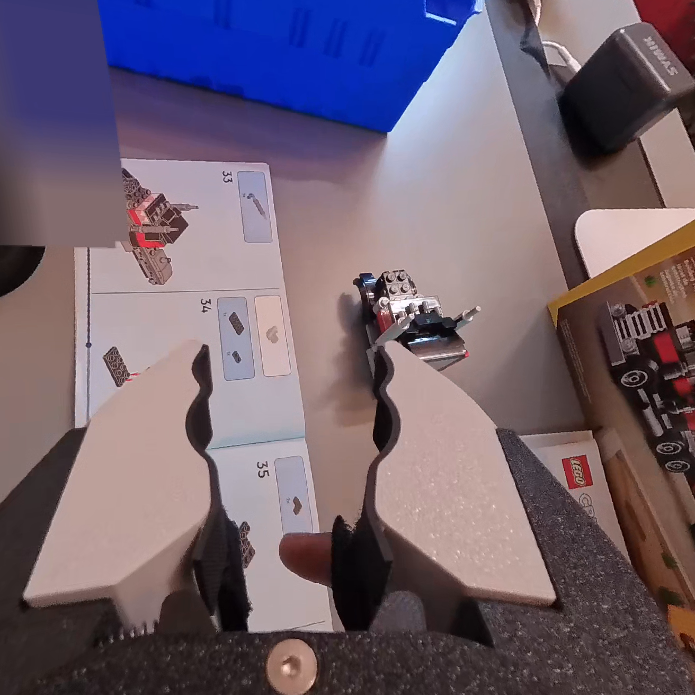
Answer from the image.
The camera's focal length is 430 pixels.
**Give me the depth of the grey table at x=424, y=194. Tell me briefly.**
344 mm, roughly.

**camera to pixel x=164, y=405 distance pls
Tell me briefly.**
Estimated at 93 mm.

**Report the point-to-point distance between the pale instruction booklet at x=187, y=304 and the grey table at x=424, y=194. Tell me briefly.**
Estimated: 200 mm.

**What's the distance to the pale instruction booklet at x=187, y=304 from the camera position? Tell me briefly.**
256 mm, roughly.

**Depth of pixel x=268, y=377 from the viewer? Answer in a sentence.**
That's 256 mm.

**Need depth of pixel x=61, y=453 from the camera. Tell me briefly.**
Looks like 77 mm.

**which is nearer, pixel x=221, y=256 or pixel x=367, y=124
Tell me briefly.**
pixel x=221, y=256

